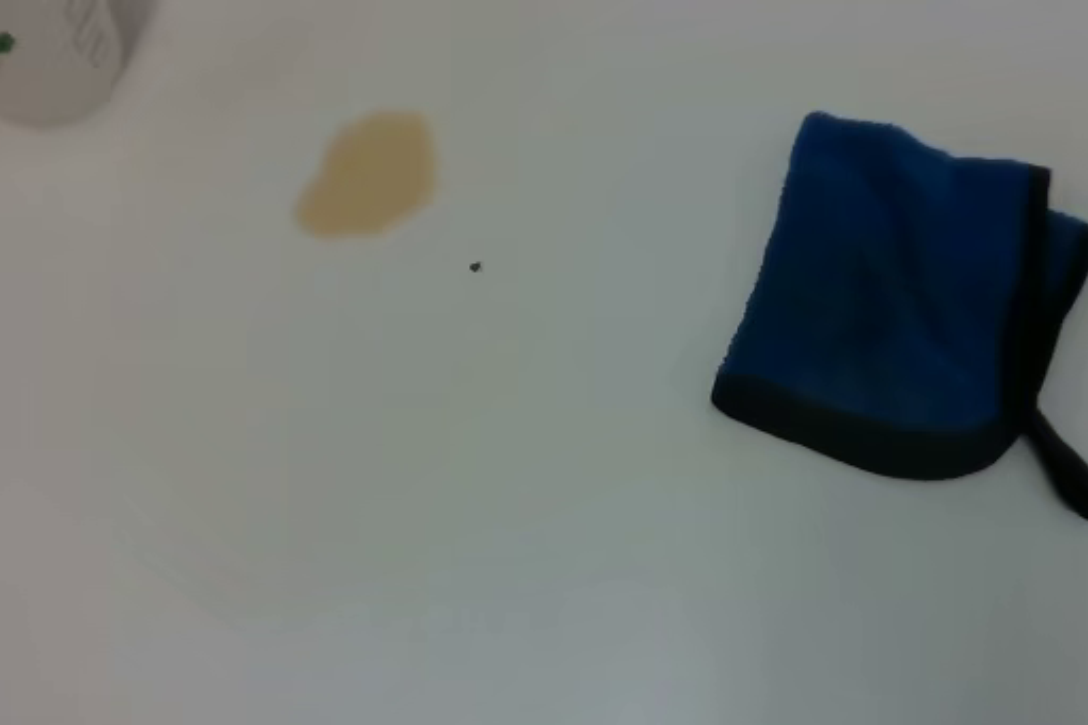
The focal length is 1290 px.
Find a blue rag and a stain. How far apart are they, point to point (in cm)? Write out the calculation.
Blue rag: at (921, 277), depth ~ 45.2 cm
Stain: at (379, 175), depth ~ 48.5 cm
Offset across the image ~ 20.0 cm
Depth offset = 48.5 - 45.2 = 3.3 cm
Total distance = sqrt(offset across the image**2 + depth offset**2) = sqrt(20.0**2 + 3.3**2) = 20.3 cm
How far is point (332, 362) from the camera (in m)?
0.461
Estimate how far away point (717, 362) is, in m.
0.459
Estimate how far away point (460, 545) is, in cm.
44.0
